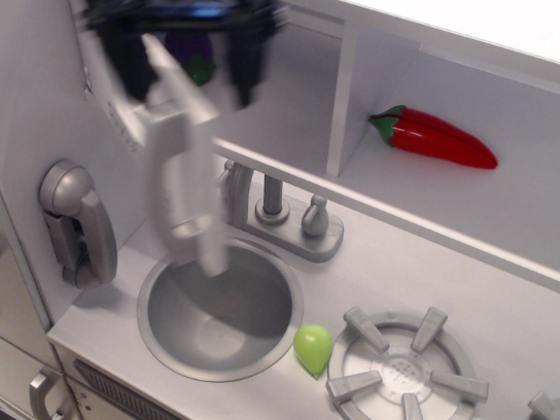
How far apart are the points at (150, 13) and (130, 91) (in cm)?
4.5
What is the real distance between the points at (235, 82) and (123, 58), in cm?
5.8
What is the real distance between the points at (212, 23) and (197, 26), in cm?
0.8
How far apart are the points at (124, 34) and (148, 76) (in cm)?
3.7
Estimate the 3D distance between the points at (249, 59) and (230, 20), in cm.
2.0
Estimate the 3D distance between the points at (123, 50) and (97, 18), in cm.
2.0
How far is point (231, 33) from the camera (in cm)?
28.6
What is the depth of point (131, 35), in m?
0.315
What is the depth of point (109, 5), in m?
0.305
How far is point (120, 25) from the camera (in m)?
0.303
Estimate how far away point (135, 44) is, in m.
0.325
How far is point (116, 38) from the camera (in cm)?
30.6
